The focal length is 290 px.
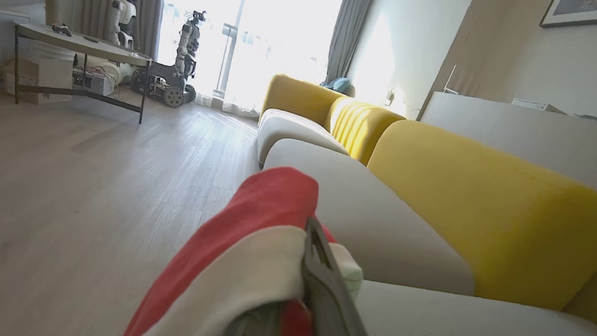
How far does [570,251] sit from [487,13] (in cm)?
175.0

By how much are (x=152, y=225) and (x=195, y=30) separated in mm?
2702

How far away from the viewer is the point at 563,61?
1456 mm

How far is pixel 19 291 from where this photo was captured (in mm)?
682

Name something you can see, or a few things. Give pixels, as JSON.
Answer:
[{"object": "bright window", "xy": [271, 22]}]

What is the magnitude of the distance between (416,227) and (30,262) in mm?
1151

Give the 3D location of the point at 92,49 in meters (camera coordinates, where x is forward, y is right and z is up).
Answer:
(1.816, -1.290, 0.744)

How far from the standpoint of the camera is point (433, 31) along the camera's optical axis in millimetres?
2209

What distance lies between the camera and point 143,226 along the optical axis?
3.590 ft

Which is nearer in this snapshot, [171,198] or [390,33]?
[171,198]

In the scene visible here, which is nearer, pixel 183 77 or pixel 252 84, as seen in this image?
pixel 183 77

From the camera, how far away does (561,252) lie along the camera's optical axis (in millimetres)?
738

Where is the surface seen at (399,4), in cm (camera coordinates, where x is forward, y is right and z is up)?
(302.6, 102.1, 164.7)

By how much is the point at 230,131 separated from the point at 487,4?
227.0 centimetres

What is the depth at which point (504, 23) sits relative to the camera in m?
1.93

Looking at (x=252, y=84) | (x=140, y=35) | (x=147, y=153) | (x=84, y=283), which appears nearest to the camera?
(x=84, y=283)

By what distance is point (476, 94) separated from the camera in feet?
6.60

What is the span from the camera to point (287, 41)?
154.30 inches
